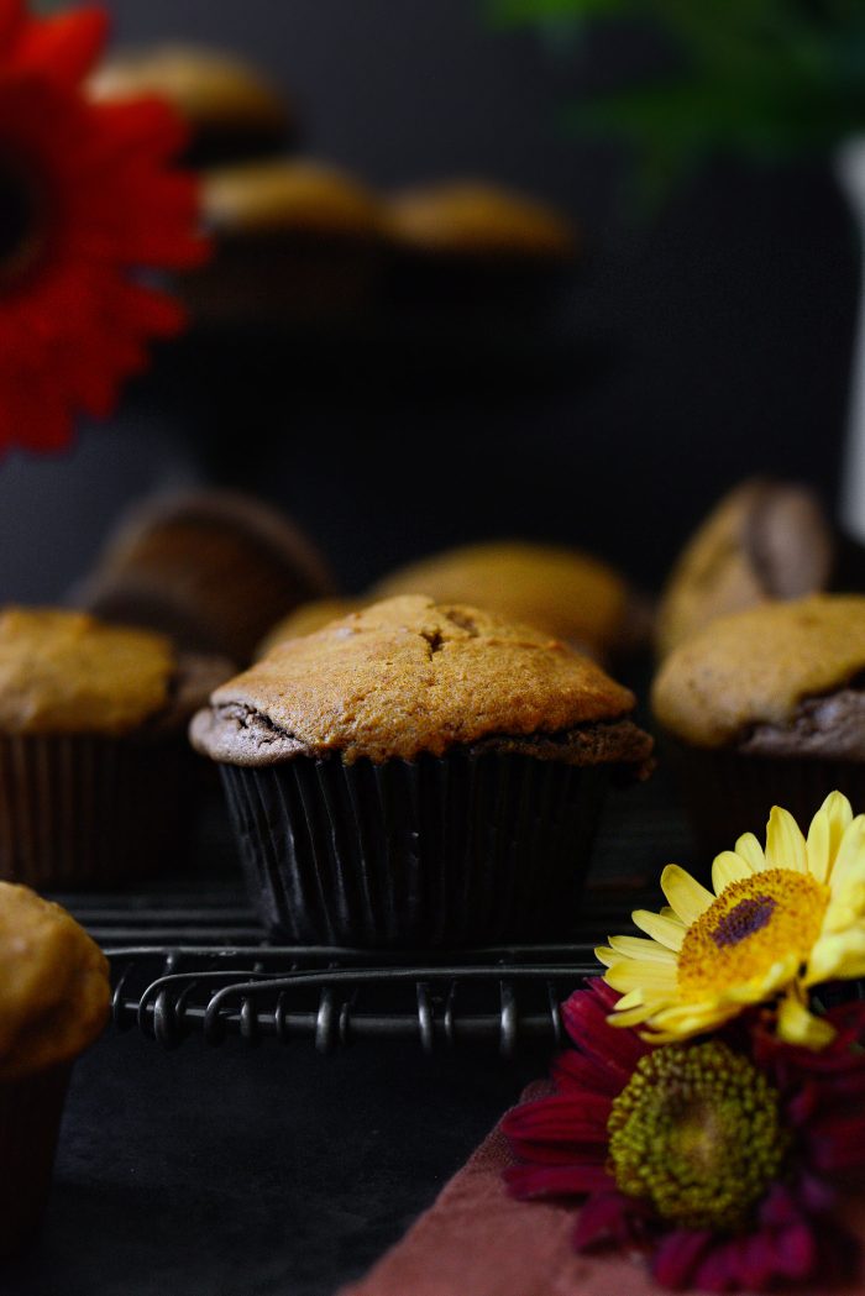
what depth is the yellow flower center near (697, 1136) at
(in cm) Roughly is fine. 29 centimetres.
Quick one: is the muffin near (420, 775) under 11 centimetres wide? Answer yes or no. Yes.
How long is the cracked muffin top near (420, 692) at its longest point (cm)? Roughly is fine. 7 centimetres.
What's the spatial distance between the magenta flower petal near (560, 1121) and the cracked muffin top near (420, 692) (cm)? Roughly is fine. 8 centimetres.
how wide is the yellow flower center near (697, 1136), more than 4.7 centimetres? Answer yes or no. No.
